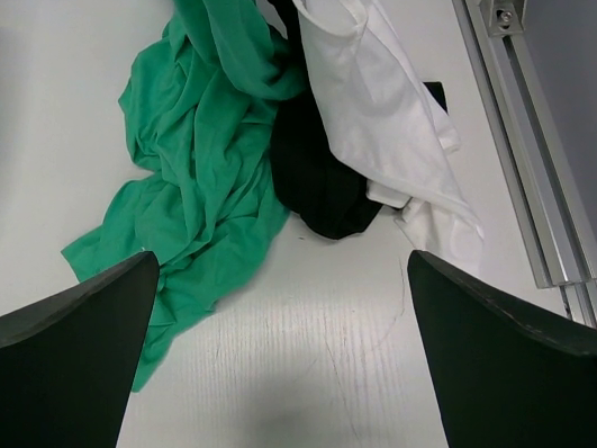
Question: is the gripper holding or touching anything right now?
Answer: it doesn't look like it's holding anything, the fingers are wide open.

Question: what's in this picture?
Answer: green, black and white pieces of fabric lie crumpled on a pale surface, with two dark gripper fingers at the bottom corners and a metal rail on the right.

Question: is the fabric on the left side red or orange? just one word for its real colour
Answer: green

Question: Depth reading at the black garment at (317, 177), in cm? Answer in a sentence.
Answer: The distance between the lens and the black garment at (317, 177) is 34.3 centimeters.

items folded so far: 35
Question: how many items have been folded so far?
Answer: 35 items

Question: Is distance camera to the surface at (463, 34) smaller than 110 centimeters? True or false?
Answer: True

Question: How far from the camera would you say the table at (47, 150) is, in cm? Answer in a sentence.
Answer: The table at (47, 150) is at a depth of 42.6 centimeters.

